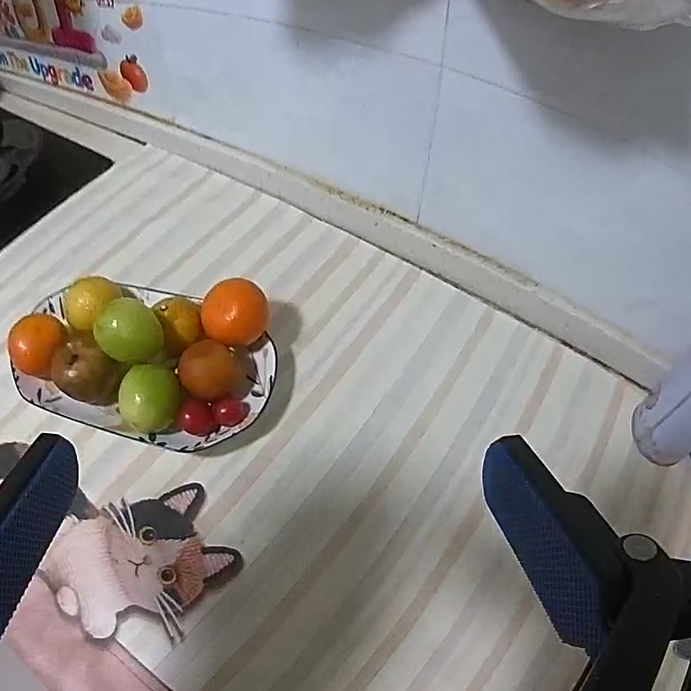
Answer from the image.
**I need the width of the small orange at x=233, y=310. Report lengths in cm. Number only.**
6.0

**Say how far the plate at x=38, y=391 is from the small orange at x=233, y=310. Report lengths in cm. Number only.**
21.5

